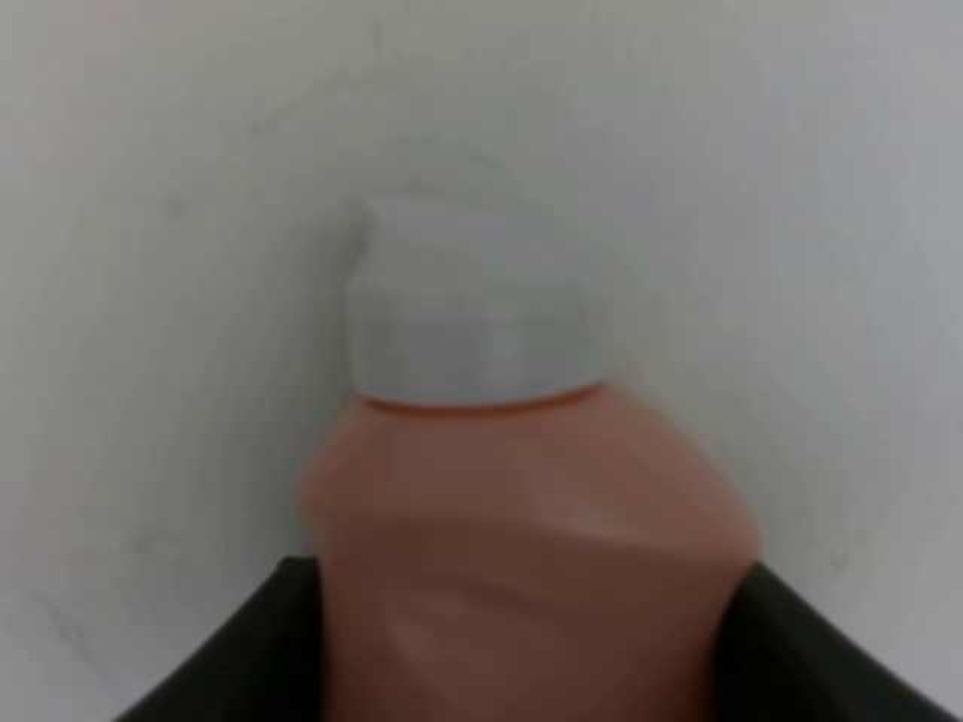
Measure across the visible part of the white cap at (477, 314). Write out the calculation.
Actual span ≈ 2.5 cm
Edges: (477, 208), (477, 405)
Span in pixels = 405 - 208 = 197 px
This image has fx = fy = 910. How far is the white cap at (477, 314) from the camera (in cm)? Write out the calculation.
Depth = focal length * actual span / span in pixels = 910 * 2.5 / 197 = 11.5 cm
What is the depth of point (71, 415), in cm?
12.3
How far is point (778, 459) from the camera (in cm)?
11.8
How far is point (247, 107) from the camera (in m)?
0.11
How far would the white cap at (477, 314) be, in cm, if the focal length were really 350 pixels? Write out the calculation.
Depth = focal length * actual span / span in pixels = 350 * 2.5 / 197 = 4.4 cm
